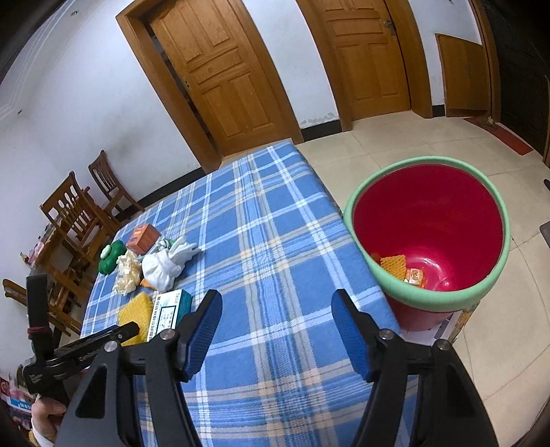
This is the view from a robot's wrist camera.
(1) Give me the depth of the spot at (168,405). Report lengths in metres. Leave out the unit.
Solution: 0.040
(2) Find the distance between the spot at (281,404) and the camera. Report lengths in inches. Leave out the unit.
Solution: 4.9
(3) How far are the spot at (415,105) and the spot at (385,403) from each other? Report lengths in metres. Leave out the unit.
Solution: 2.381
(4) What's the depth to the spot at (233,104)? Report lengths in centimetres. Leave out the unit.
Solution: 166.8
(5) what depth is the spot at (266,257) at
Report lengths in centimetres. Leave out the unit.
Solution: 23.2
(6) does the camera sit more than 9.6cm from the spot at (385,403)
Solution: no
